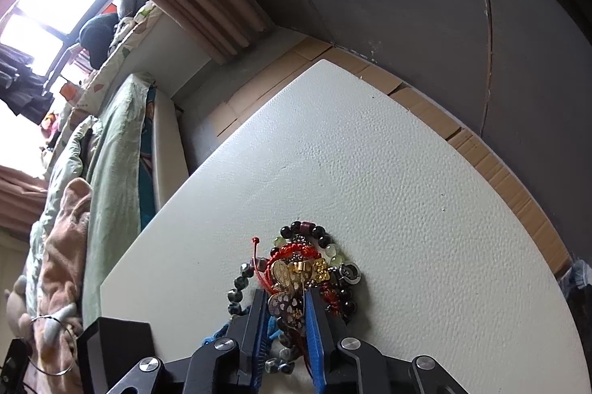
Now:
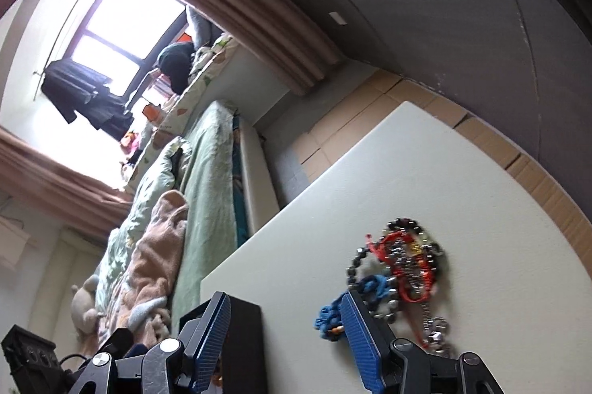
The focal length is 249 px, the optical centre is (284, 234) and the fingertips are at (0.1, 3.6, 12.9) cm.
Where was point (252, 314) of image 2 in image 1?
[139, 336]
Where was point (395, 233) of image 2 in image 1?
[292, 245]
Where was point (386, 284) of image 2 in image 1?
[277, 324]
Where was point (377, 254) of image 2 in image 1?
[263, 278]
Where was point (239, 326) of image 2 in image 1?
[125, 352]
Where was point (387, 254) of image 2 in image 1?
[279, 277]
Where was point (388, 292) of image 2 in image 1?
[280, 334]
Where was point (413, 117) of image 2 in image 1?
[330, 77]
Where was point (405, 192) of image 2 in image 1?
[310, 179]
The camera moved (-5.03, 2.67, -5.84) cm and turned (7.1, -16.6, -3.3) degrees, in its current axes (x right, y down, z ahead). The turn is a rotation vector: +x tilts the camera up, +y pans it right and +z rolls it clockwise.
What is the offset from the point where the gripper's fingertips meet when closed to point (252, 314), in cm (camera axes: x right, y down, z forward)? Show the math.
Same point in image 1: (139, 336)
Lens distortion: too large to triangulate
Depth by eye ≈ 27.9 cm
Right of the camera ≈ -3.7 cm
Down from the camera ≈ 9.4 cm
Offset = (right, down, depth) - fingertips = (-3.7, 9.4, 27.9) - (0.1, 3.6, 12.9) = (-3.8, 5.8, 15.0) cm
Would closing now pinch that exact spot? no
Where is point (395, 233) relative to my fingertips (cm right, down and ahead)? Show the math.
Same point in image 1: (292, 245)
Lens distortion: small
With the camera's turn undone = (292, 245) rotated by (-7.1, 16.6, 3.3) degrees = (366, 281)
Parallax in y = 281 - 233 = 48 px
Pixels from centre = 281 - 234 = 47 px
Depth = (focal length × move down - pixels from centre × move ahead) / parallax = (249 × 2.67 - 47 × (-5.84)) / 48 = (664.83 - (-274.48)) / 48 = 939.31 / 48 = 19.6 cm
Right of the camera ≈ 9.5 cm
Down from the camera ≈ -0.1 cm
Offset = (right, down, depth) - fingertips = (9.5, -0.1, 19.6) - (0.1, 3.6, 12.9) = (9.4, -3.7, 6.7) cm
Would closing now pinch that exact spot? no
